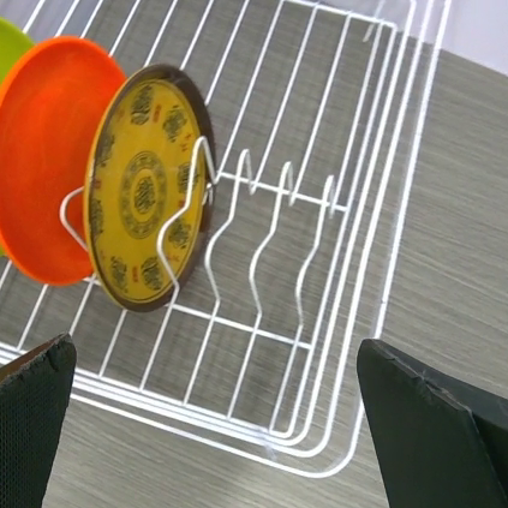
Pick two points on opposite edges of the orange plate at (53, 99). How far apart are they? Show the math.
True span ≈ 13.5 cm
Edge pixels: (26, 274), (67, 37)
Span in the image = √((67 - 26)² + (274 - 37)²) = 241 px
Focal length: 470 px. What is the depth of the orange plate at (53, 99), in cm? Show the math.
Depth = focal length · true span / span in the image = 470 · 13.5 / 241 = 26.3 cm
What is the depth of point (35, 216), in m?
0.273
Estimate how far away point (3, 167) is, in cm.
24.9
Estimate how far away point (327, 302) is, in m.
0.357
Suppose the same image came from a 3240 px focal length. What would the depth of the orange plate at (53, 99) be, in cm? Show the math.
Depth = focal length · true span / span in the image = 3240 · 13.5 / 241 = 181.5 cm
